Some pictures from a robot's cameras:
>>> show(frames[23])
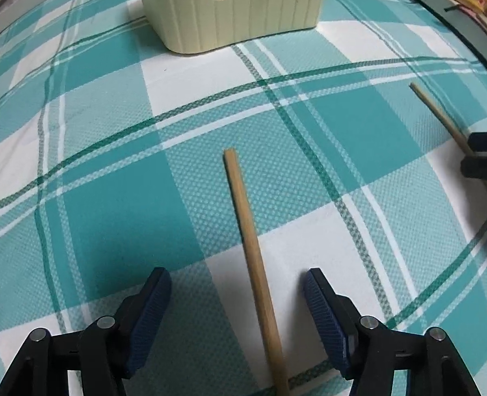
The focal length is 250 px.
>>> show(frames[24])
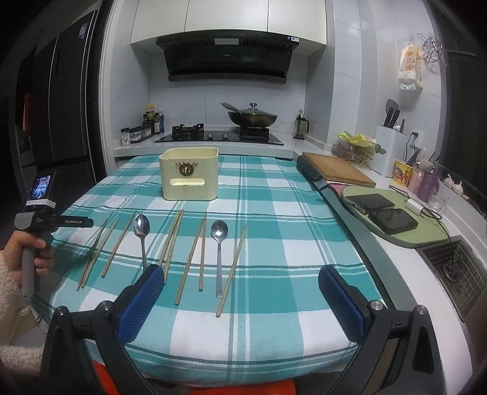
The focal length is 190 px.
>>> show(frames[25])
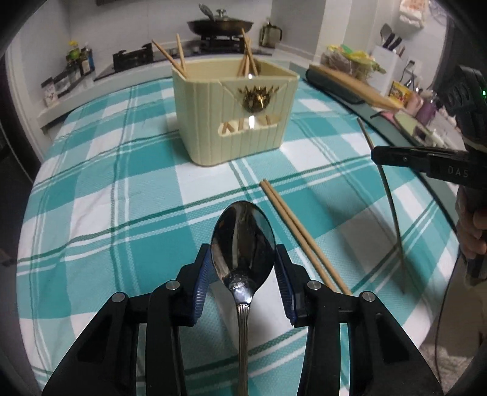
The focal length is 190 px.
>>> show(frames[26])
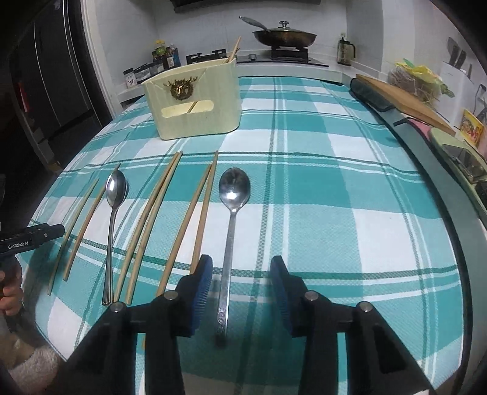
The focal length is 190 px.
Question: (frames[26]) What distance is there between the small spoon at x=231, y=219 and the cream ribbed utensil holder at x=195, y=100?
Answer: 21.0 centimetres

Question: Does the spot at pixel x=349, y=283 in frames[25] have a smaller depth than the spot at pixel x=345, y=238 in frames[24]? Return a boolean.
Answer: true

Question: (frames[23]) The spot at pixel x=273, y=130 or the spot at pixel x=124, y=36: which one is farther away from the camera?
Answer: the spot at pixel x=124, y=36

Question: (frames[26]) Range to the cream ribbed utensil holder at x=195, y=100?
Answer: 26.1 centimetres

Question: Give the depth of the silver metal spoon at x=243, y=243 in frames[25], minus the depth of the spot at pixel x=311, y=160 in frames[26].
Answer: -13.9 centimetres

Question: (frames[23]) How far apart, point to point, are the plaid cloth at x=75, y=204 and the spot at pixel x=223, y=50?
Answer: 16.2 centimetres

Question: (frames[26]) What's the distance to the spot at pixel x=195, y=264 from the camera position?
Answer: 16.4 centimetres

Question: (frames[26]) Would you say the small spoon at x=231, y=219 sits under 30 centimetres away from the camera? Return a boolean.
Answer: true

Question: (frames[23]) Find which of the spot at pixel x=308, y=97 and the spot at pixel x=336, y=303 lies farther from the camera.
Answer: the spot at pixel x=308, y=97

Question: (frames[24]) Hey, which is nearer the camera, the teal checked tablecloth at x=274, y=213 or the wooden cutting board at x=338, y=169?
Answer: the teal checked tablecloth

